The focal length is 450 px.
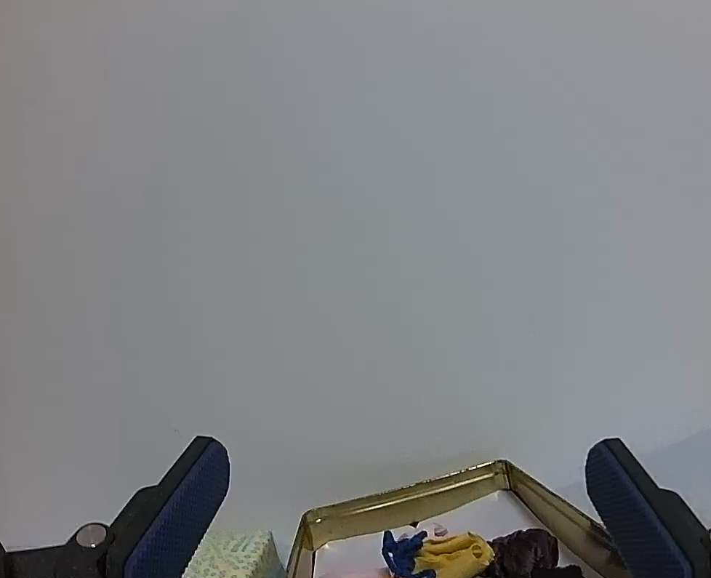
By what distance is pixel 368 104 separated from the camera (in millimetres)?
418

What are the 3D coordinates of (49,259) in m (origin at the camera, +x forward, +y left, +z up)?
(0.460, 0.380, 0.040)

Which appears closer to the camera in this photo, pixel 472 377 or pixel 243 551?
pixel 243 551

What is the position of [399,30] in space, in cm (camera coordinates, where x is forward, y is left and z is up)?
(41.0, -4.0, 27.1)

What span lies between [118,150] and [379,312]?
13.76 inches

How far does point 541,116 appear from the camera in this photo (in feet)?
1.313

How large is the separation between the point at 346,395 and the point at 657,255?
351 mm

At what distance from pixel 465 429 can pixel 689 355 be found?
0.263 metres

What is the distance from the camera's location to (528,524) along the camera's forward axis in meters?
0.314

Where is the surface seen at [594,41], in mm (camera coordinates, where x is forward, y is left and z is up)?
(388, -255, 280)

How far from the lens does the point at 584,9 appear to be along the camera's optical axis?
0.385 metres

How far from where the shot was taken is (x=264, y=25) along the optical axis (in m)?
0.422

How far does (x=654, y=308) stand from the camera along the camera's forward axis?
0.387 m

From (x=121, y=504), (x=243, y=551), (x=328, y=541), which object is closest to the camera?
(x=243, y=551)

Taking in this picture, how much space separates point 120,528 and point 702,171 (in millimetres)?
562

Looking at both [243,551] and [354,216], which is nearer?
[243,551]

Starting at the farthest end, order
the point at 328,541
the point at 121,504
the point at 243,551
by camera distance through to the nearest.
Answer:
the point at 121,504 → the point at 328,541 → the point at 243,551

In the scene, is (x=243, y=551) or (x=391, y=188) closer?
(x=243, y=551)

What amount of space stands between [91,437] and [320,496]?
288mm

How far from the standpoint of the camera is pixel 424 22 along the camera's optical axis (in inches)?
16.02

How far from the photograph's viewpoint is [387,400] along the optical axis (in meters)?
0.415

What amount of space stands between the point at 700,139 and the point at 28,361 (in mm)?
862

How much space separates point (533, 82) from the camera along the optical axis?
39.9 cm
